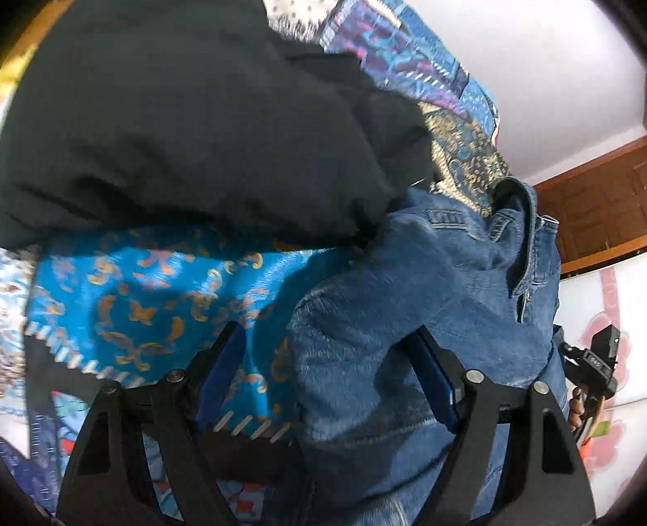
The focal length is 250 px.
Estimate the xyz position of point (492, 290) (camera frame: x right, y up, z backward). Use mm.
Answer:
(137, -23, -171)

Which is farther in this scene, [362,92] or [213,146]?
[362,92]

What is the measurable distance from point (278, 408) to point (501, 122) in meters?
1.89

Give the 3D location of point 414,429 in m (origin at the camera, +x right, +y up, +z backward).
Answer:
(0.039, -0.072, -0.086)

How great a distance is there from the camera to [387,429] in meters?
0.08

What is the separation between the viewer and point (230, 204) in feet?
0.28

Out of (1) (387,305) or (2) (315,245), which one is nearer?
(1) (387,305)

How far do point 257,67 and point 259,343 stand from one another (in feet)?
0.45

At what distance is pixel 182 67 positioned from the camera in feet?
0.22

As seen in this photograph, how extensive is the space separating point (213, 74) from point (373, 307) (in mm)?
111

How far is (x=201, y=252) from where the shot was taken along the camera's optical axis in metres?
0.13

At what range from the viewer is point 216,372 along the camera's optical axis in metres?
0.08

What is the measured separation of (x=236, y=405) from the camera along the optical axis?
0.11 m

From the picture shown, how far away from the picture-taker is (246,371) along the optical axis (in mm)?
116

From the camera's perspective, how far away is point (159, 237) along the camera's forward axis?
118 millimetres

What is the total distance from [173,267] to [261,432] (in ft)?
0.33

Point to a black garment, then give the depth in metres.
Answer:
(181, 118), 0.065 metres

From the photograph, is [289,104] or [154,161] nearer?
[154,161]
